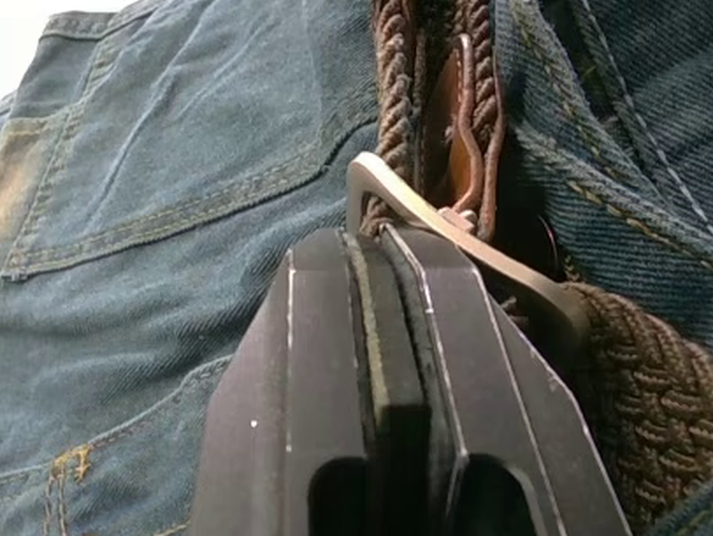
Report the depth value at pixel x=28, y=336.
0.255m.
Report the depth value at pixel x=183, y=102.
0.279m.
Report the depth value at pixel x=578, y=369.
0.092m.
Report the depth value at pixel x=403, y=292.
0.075m.
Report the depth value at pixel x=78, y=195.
0.288m.
